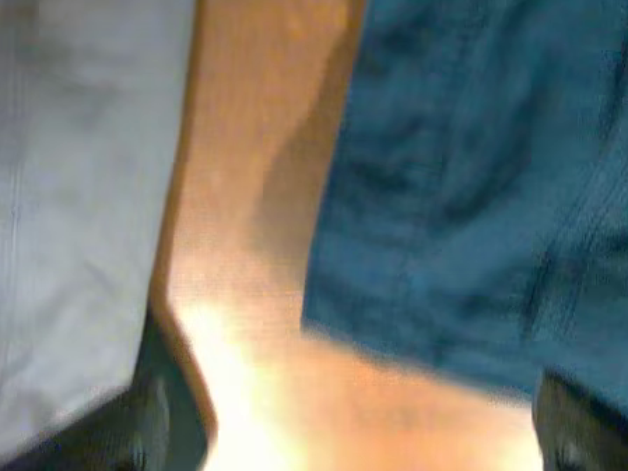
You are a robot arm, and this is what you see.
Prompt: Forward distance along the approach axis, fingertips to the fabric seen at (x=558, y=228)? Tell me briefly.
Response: 3.9 inches forward.

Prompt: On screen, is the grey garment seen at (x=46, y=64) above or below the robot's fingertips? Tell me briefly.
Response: The grey garment seen at (x=46, y=64) appears above the robot's fingertips in the picture.

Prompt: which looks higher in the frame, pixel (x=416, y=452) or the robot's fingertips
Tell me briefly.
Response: The robot's fingertips are higher in the frame.

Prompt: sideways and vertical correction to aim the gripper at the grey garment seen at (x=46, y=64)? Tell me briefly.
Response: About 4.4 inches to the left and 2.2 inches up.

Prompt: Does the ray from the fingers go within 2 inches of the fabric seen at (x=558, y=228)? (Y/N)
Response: N

